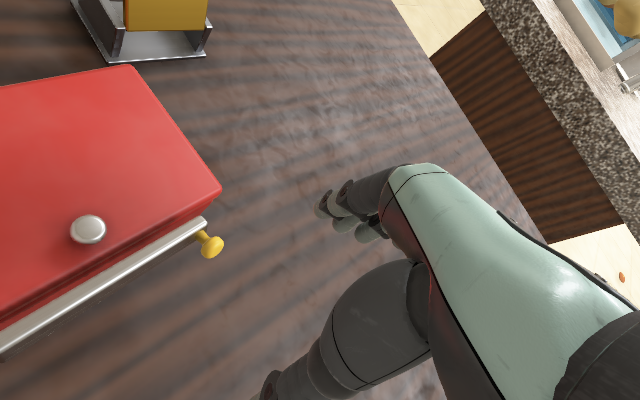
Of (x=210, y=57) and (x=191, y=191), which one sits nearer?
(x=191, y=191)

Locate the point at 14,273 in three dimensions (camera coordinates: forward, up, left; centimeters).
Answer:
(20.4, -4.3, 17.9)

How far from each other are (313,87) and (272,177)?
19.8 cm

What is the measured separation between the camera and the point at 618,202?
1.150 meters

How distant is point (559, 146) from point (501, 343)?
1460 mm

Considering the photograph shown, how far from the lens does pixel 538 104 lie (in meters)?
1.246

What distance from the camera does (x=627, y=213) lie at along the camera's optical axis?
1145 millimetres

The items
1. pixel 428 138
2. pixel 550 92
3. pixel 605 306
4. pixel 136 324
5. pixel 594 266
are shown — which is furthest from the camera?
pixel 594 266

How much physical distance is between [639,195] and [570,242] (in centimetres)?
247.4

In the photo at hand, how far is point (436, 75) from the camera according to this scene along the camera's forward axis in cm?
85.4

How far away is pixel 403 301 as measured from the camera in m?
0.094

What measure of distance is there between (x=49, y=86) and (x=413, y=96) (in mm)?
640

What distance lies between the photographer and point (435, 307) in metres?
0.084

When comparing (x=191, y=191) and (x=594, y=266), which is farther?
(x=594, y=266)

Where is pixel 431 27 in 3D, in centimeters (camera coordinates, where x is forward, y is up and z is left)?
(327.6, 162.9, -105.3)

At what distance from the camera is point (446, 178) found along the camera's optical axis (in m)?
0.122

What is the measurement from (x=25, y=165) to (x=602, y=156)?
144.3 cm

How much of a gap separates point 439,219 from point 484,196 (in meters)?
0.722

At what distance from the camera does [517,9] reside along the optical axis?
114.0 centimetres

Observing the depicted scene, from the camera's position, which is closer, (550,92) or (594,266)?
(550,92)

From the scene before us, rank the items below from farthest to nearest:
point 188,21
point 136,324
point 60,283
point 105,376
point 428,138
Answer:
point 428,138 → point 188,21 → point 136,324 → point 105,376 → point 60,283

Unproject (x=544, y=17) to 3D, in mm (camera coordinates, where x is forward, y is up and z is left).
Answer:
(1107, 583, -717)

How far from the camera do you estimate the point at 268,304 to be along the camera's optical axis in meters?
0.362
